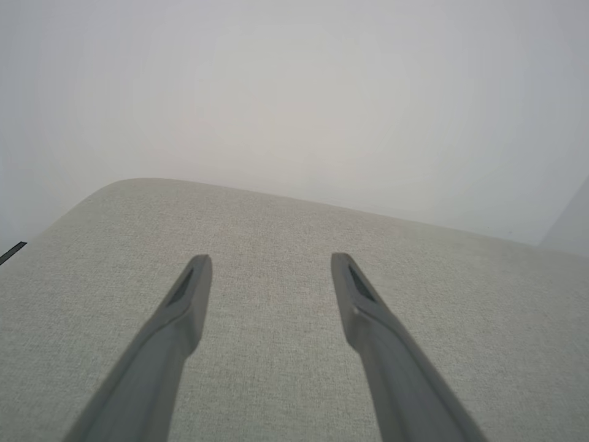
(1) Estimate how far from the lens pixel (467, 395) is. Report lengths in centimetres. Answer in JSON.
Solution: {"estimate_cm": 25.9}
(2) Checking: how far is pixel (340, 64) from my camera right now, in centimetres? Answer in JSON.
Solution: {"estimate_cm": 57.2}
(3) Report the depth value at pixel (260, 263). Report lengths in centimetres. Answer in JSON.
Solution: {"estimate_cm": 33.8}
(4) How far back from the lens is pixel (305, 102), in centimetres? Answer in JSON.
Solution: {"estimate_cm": 60.6}
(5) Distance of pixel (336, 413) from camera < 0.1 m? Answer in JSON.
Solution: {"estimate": false}
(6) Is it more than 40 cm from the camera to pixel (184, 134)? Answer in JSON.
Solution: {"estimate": true}
